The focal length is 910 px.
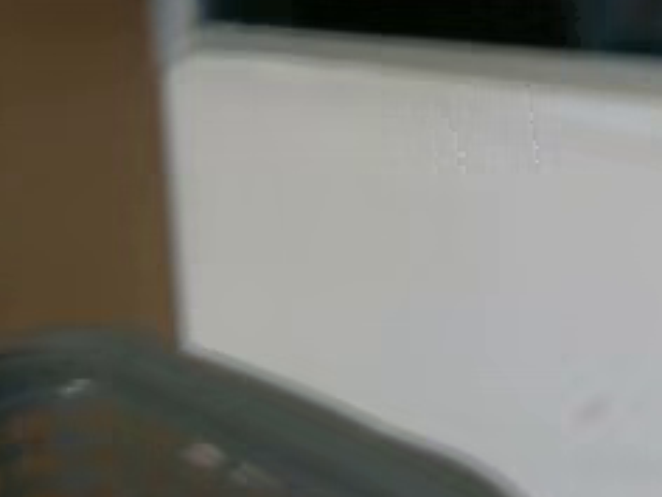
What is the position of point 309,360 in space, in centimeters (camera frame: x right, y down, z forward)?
(-1.9, 9.1, 73.7)

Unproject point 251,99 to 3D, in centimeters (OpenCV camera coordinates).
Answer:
(-6.2, -11.0, 69.0)

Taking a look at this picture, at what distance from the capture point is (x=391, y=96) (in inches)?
24.58

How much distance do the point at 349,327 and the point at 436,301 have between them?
0.082 meters

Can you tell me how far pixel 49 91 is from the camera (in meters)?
0.647

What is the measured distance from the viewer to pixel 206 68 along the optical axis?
70.8 cm

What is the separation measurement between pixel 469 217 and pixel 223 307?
250mm

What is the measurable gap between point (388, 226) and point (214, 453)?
0.904ft

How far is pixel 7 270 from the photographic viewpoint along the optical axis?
639 mm

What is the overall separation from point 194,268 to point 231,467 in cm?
38.1

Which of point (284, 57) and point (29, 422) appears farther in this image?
point (284, 57)

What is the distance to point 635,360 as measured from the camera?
22.98 inches

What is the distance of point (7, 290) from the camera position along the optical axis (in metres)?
0.642

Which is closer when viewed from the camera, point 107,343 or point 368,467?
point 368,467

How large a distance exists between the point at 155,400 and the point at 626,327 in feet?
0.989

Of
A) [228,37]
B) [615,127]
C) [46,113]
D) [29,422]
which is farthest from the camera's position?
[228,37]

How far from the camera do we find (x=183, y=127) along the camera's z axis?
738mm

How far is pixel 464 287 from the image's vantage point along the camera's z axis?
63.5cm

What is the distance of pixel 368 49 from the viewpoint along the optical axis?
659 millimetres

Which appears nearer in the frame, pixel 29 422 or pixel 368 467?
pixel 368 467

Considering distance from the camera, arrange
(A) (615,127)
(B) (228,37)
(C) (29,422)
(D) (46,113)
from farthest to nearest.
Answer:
(B) (228,37), (D) (46,113), (A) (615,127), (C) (29,422)

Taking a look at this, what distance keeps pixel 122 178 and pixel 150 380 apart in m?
0.321

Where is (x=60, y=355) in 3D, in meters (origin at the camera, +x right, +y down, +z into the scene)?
(-0.140, 0.055, 0.455)
